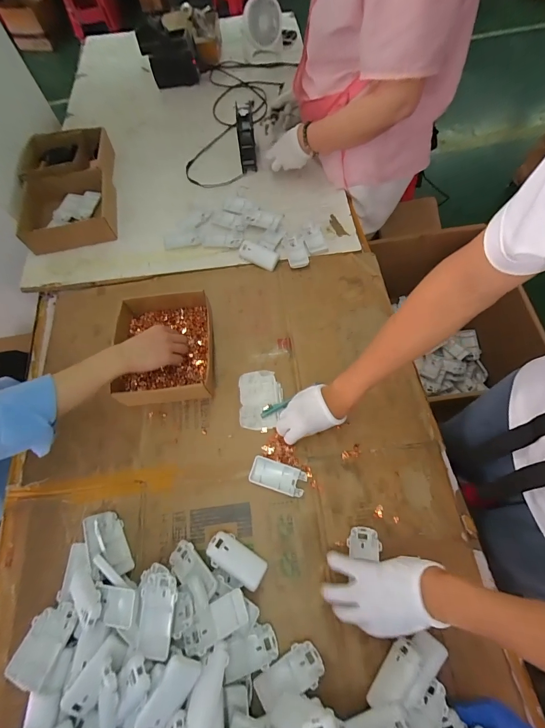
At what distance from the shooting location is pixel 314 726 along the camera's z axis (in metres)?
0.377

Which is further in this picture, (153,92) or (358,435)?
(153,92)

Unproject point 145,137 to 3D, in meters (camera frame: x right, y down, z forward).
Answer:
(-0.381, -0.681, 1.011)

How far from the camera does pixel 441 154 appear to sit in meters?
1.709

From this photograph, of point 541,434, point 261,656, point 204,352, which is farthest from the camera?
point 204,352

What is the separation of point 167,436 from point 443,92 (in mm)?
854

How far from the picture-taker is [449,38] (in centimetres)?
57.1

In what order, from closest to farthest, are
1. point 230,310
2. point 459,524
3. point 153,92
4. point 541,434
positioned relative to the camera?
point 541,434 → point 459,524 → point 230,310 → point 153,92

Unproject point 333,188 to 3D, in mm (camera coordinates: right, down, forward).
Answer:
(154, -440, 846)

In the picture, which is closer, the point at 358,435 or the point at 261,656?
the point at 261,656

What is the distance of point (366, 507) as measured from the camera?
55.8 centimetres

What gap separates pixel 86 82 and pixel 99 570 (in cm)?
136.0

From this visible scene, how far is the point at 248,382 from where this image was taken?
0.659 meters

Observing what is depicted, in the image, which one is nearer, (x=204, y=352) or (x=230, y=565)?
(x=230, y=565)

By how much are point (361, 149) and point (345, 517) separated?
754mm

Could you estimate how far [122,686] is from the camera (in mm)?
418

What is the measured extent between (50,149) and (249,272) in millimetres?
641

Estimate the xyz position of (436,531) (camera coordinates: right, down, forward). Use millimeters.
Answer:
(259, 265, 534)

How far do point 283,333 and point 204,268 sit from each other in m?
0.248

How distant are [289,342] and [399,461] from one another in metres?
0.302

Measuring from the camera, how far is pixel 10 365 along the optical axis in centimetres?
109.0

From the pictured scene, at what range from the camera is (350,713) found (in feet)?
1.424

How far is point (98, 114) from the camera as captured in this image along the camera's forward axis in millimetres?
1027
